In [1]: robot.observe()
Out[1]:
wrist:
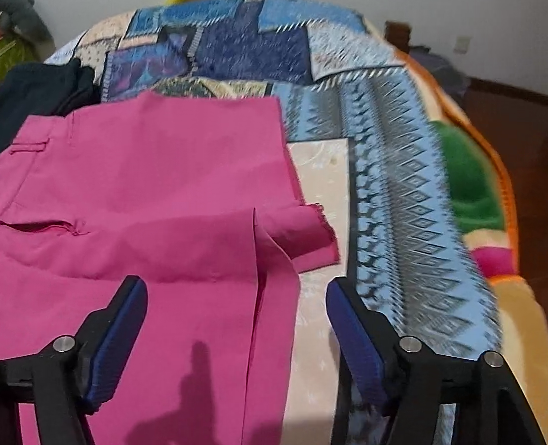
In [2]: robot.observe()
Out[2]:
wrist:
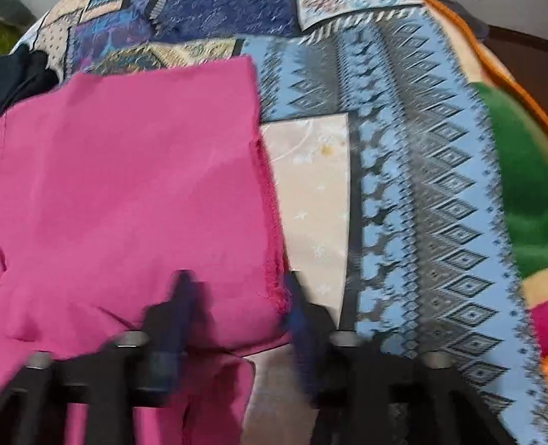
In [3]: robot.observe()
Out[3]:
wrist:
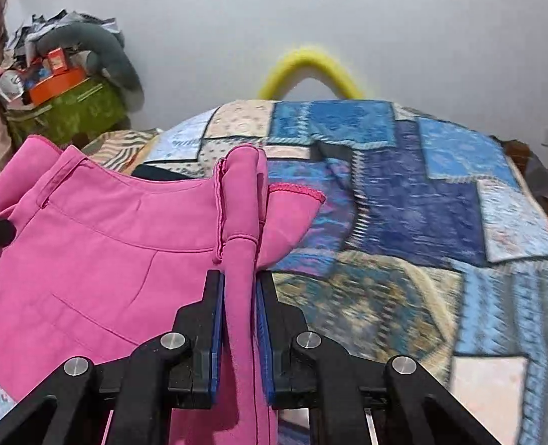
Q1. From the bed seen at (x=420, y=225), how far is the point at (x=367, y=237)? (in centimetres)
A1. 9.2 centimetres

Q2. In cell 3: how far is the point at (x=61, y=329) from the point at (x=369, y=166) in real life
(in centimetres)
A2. 49.1 centimetres

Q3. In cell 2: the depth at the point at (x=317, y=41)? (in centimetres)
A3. 24.4 centimetres

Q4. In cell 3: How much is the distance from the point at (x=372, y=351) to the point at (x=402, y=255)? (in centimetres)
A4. 14.5 centimetres

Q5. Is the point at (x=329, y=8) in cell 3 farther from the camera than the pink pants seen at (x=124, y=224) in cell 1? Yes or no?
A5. Yes

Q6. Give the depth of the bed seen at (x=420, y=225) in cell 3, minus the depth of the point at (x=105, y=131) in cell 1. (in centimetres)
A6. 14.9 centimetres

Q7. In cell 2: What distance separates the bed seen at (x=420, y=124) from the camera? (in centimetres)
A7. 16.3 centimetres

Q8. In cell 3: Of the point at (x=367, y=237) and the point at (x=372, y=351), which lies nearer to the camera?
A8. The point at (x=372, y=351)

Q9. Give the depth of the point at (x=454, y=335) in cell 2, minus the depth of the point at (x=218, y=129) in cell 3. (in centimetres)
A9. -50.2 centimetres

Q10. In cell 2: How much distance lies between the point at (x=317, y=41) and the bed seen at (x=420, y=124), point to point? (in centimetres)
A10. 14.1 centimetres

